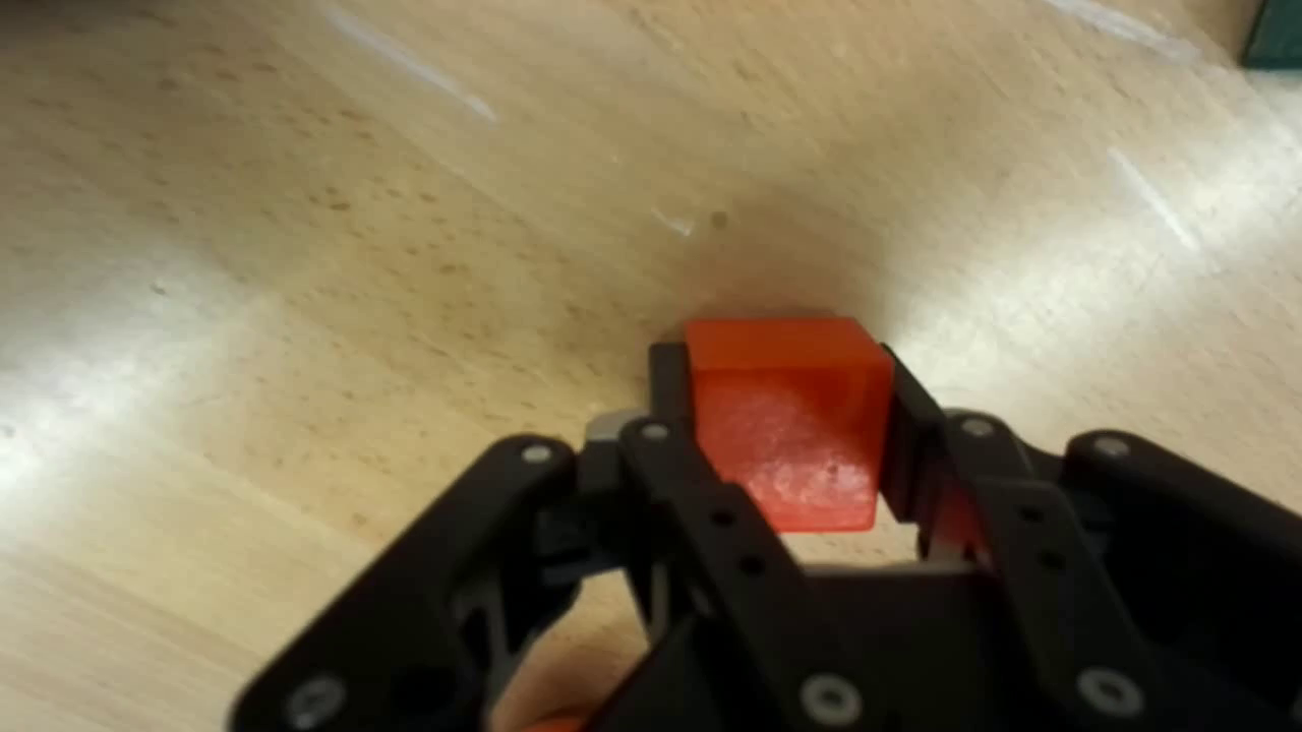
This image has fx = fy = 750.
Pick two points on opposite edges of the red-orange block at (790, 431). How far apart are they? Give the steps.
True size ≈ 4.3 cm
Opposite edges: (788, 320), (792, 531)
Size in pixels = √((792 − 788)² + (531 − 320)²) = 211 px
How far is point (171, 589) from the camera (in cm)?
17.8
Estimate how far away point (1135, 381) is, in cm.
17.2
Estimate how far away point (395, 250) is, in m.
0.15
